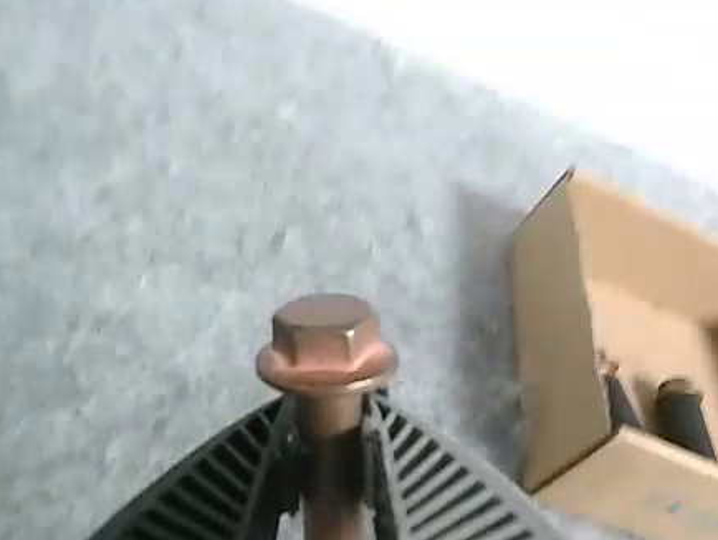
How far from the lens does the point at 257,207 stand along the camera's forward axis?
0.31m

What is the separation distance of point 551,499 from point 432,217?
147mm

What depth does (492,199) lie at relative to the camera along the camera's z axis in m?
0.40

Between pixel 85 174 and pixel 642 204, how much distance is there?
0.819 ft

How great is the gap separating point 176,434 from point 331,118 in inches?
7.94

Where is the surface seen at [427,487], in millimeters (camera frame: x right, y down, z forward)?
(9, 29, 97)

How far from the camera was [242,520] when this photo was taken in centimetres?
9.4

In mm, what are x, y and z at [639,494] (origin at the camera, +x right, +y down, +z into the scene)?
(100, 80, 263)

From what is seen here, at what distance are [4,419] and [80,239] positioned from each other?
0.07 metres

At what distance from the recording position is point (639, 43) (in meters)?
0.47

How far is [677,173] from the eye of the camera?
529mm

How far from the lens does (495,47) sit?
0.47 m

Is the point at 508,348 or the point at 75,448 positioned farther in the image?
the point at 508,348

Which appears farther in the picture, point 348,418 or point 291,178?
point 291,178

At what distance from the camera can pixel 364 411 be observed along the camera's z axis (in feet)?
0.39

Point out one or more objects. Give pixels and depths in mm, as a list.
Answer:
- copper bolt (328, 383): 110 mm

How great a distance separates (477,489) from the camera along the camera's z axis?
9.5 cm
